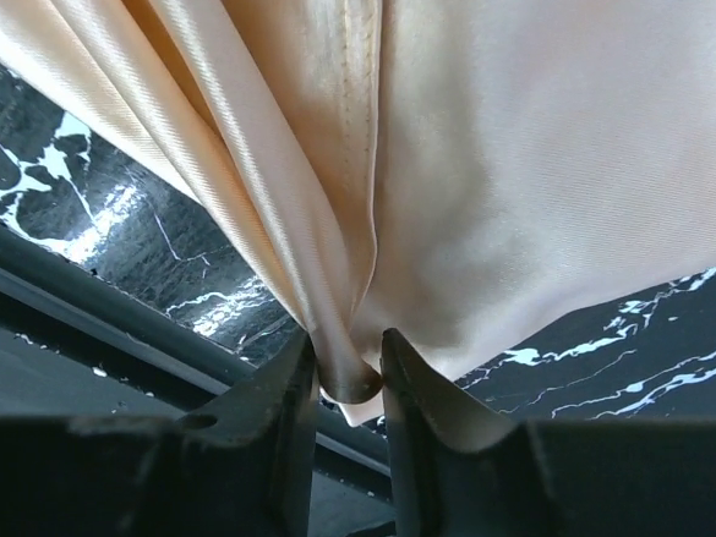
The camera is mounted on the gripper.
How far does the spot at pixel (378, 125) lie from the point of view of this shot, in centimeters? 11.2
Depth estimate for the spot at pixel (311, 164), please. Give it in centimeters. 11.7
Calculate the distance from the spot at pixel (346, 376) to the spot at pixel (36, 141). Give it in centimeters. 9.8
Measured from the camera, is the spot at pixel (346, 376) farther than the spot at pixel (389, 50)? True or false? true
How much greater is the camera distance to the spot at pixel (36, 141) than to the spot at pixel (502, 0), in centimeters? 2.2
